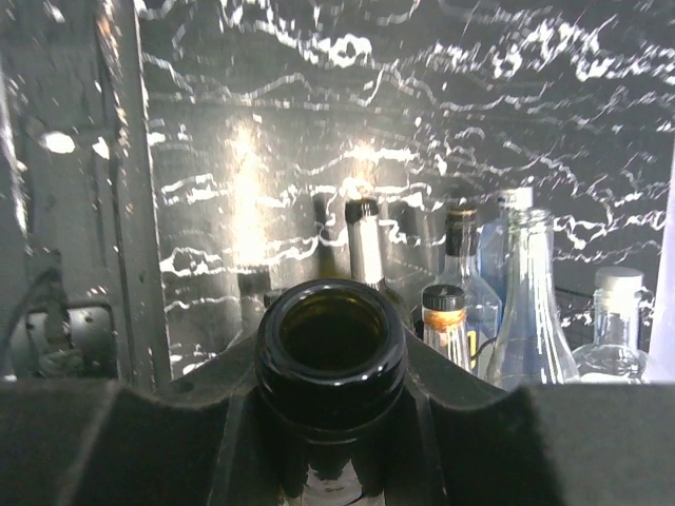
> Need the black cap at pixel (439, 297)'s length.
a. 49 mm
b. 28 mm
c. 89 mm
b
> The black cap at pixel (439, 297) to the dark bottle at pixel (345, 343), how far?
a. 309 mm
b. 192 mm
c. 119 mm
b
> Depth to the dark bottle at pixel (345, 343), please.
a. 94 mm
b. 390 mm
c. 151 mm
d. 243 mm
a
